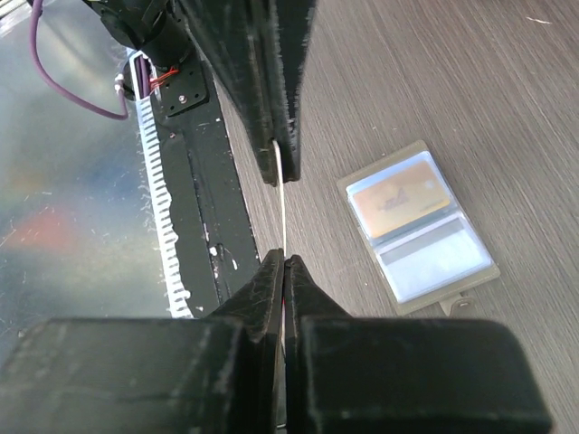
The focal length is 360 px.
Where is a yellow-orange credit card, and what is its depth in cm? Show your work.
Location: (412, 193)
Edges: (361, 219), (438, 180)
Apparent span = sqrt((438 - 361)^2 + (219 - 180)^2) = 86 px
Physical span ≈ 8.8 cm
Distance = focal length * physical span / apparent span = 360 * 8.8 / 86 = 36.8 cm
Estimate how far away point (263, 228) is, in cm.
42.1
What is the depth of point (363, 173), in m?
0.397
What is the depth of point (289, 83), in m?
0.115
